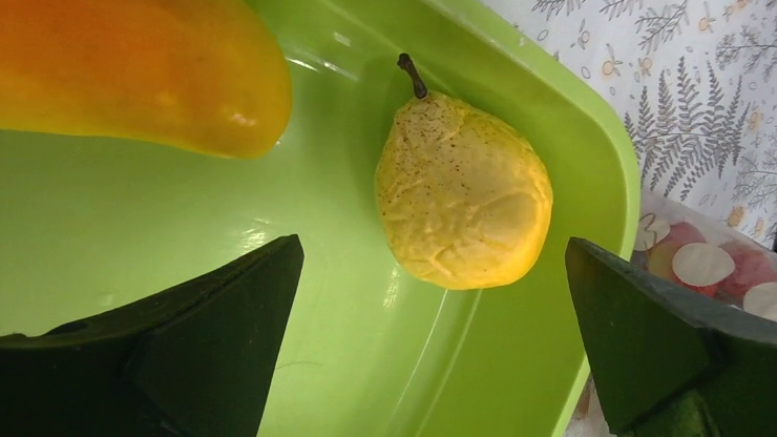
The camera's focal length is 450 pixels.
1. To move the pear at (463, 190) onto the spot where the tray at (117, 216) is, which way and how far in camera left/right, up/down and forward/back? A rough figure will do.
Left: 5 inches; down: 0 inches; forward: 0 inches.
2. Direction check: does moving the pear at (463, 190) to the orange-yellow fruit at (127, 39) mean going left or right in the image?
Left.
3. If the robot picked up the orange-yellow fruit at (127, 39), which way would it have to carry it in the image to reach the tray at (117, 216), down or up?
Down.
